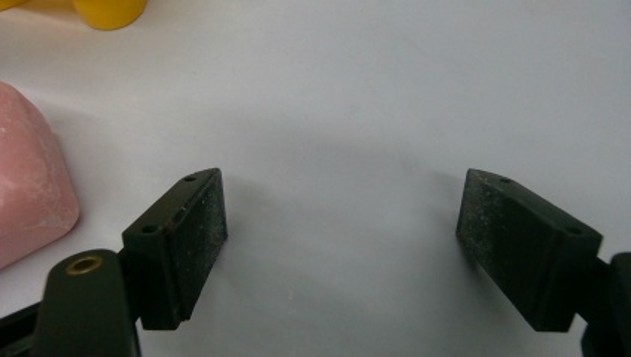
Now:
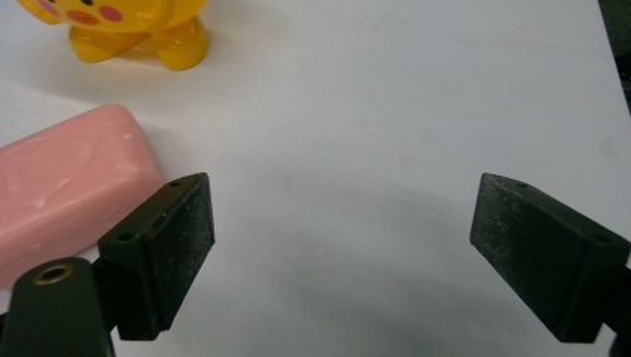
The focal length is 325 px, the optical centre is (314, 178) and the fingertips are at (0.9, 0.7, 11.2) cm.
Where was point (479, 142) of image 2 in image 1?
[496, 138]
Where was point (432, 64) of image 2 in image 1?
[436, 34]
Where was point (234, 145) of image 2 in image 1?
[176, 138]
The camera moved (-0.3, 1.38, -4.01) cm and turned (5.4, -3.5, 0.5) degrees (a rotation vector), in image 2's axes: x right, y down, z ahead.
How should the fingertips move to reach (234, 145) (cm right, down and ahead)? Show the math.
Match in image 1: (176, 138)
Lens distortion: small
Corrected for the turn = (176, 138) rotated by (-5.4, 3.5, -0.5) degrees = (200, 170)
Disparity in x = 200 - 234 = -34 px
Pixels from centre = 200 - 314 = -114 px
Depth = (focal length * move right - pixels from centre * move ahead) / disparity = (325 * (-0.3) - (-114) * (-4.01)) / (-34) = (-97.5 - 457.14) / (-34) = -554.64 / (-34) = 16.3 cm
Right of the camera = (x - centre x) * depth / focal length = (234 - 314) * 16.3 / 325 = -4.0 cm
Down from the camera = (y - centre y) * depth / focal length = (145 - 178) * 16.3 / 325 = -1.7 cm
Offset = (right, down, depth) - fingertips = (-4.0, -1.7, 16.3) - (0.9, 0.7, 11.2) = (-4.9, -2.4, 5.1) cm
Would closing now pinch that exact spot? no
